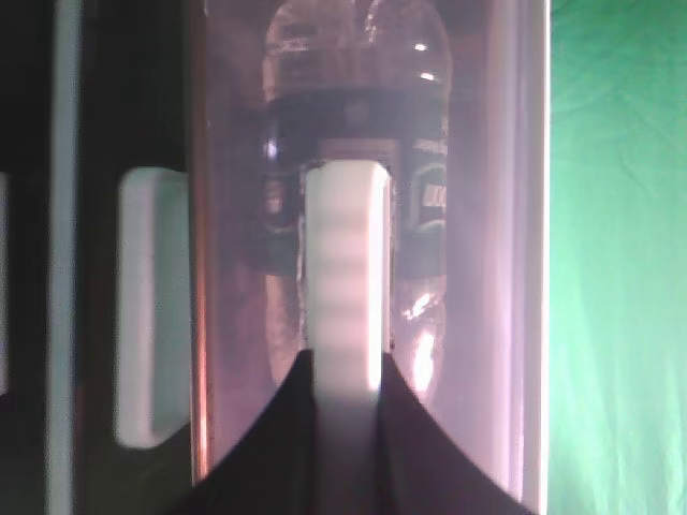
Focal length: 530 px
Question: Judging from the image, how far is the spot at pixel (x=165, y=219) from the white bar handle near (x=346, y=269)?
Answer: About 12.9 centimeters apart.

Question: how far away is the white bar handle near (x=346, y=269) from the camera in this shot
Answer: I'd estimate 10.1 centimeters.

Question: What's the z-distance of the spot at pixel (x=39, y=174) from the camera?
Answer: About 23.4 centimeters.

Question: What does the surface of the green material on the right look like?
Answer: Softly wrinkled

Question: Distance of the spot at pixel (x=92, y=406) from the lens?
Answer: 22.5 centimeters or so.

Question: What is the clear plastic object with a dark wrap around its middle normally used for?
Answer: Holding a drink

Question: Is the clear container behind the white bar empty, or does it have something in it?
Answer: It has a bottle in it

